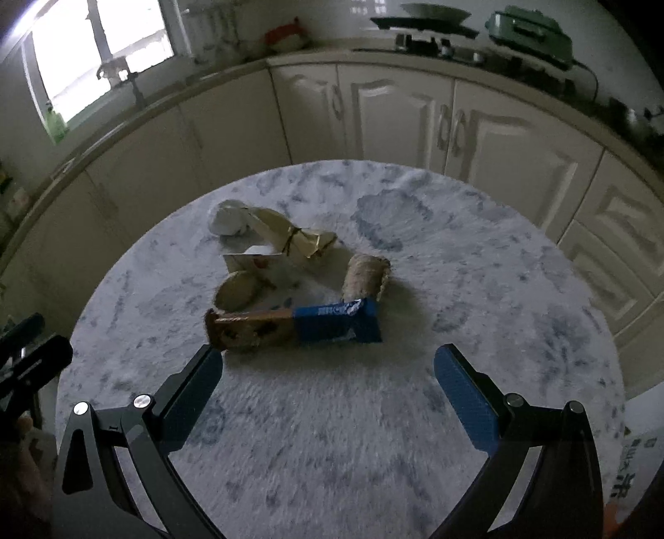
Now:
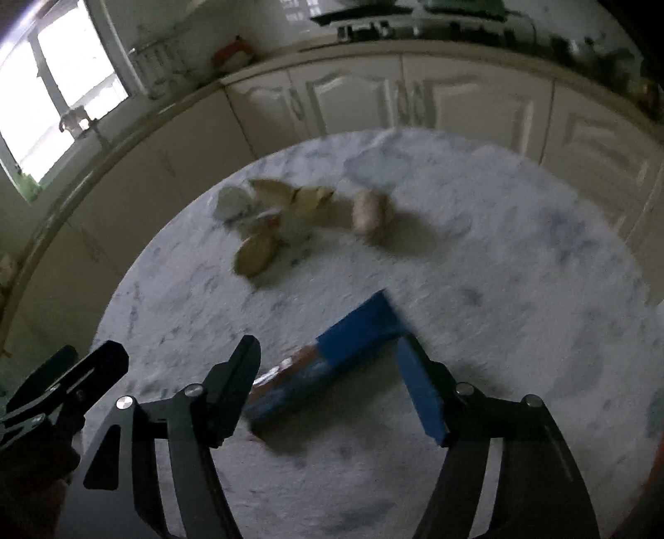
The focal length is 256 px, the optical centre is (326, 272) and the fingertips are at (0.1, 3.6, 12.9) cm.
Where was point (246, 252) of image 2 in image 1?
[228, 288]
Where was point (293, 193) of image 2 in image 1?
[290, 233]
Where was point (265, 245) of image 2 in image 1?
[248, 285]
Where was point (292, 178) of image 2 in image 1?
[300, 204]
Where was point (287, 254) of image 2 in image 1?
[271, 297]
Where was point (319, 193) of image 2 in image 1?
[317, 241]
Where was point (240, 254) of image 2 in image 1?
[222, 289]
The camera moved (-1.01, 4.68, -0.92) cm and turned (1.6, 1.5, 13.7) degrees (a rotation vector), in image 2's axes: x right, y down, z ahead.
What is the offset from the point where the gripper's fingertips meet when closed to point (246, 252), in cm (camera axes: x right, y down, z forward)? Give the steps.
Same point in image 1: (228, 288)
Lens distortion: small
With the camera's turn undone = (228, 288) rotated by (-1.6, -1.5, -13.7) degrees = (228, 319)
Disparity in y = 319 - 252 = 67 px
Pixels from centre = 319 - 272 = 47 px
Depth = (focal length * move down - pixels from centre * move ahead) / disparity = (256 * 4.68 - 47 * (-0.92)) / 67 = (1198.08 - (-43.24)) / 67 = 1241.32 / 67 = 18.5 cm
Right of the camera = (x - centre x) * depth / focal length = (246 - 326) * 18.5 / 256 = -5.8 cm
Down from the camera = (y - centre y) * depth / focal length = (252 - 272) * 18.5 / 256 = -1.4 cm
Offset = (right, down, depth) - fingertips = (-5.8, -1.4, 18.5) - (0.1, 3.6, 12.9) = (-5.9, -5.0, 5.6) cm
Is that point where the fingertips would close? no
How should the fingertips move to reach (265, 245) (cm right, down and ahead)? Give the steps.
Same point in image 1: (248, 285)
Lens distortion: small
With the camera's turn undone = (248, 285) rotated by (-1.6, -1.5, -13.7) degrees = (247, 311)
Disparity in y = 311 - 245 = 66 px
Pixels from centre = 311 - 272 = 39 px
Depth = (focal length * move down - pixels from centre * move ahead) / disparity = (256 * 4.68 - 39 * (-0.92)) / 66 = (1198.08 - (-35.88)) / 66 = 1233.96 / 66 = 18.7 cm
Right of the camera = (x - centre x) * depth / focal length = (265 - 326) * 18.7 / 256 = -4.5 cm
Down from the camera = (y - centre y) * depth / focal length = (245 - 272) * 18.7 / 256 = -2.0 cm
Offset = (right, down, depth) - fingertips = (-4.5, -2.0, 18.7) - (0.1, 3.6, 12.9) = (-4.6, -5.6, 5.8) cm
Is that point where the fingertips would close? no
